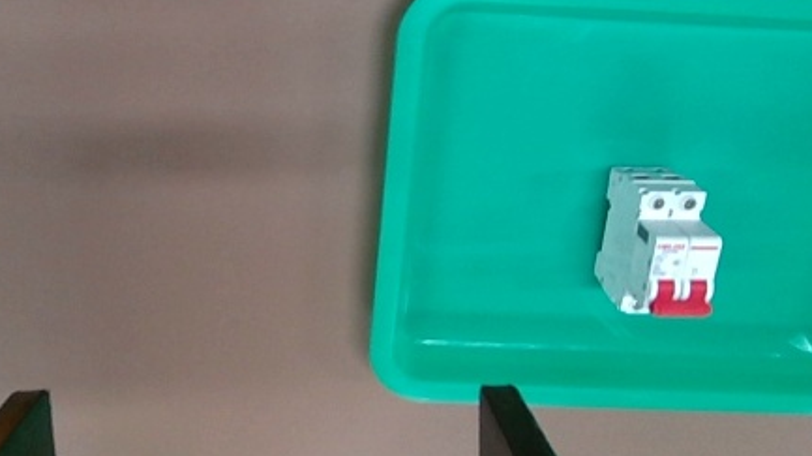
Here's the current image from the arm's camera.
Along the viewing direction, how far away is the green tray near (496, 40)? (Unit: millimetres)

It's roughly 409 millimetres from the lens.

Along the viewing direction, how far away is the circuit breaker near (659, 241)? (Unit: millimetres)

It's roughly 380 millimetres from the lens.

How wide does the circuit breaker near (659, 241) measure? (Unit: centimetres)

6.6 centimetres or so.

